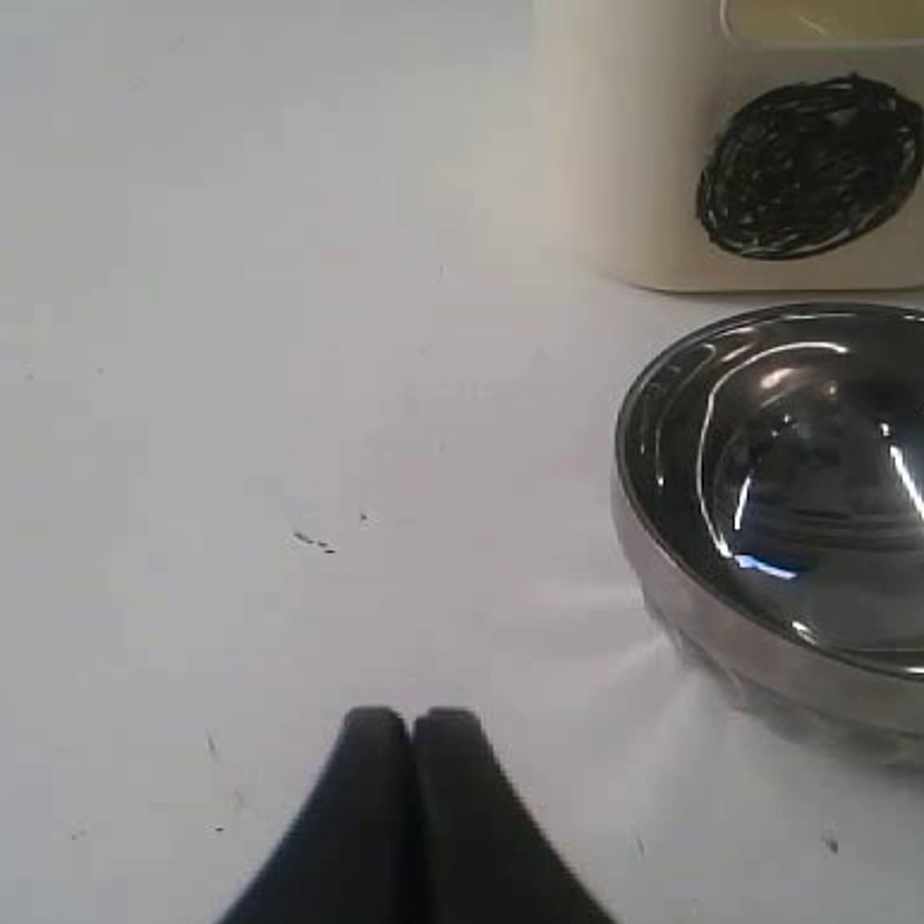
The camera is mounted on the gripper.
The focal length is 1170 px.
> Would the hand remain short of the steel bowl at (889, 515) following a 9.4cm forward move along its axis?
Yes.
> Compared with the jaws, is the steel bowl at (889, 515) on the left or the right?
Right.
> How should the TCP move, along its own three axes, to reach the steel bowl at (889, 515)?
Right: 10.8cm, down: 2.8cm, forward: 14.2cm.
